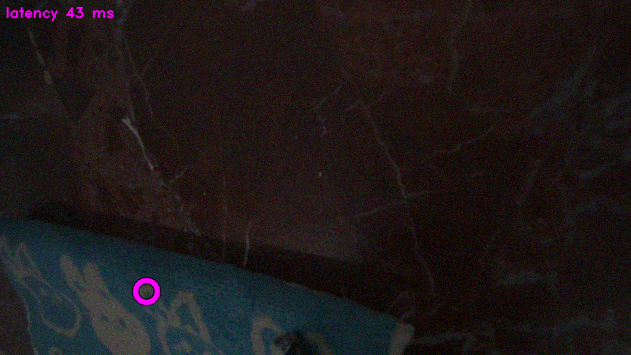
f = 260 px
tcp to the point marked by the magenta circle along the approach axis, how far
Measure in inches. Roughly 1.2 in.
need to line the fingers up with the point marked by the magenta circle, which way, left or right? Left!
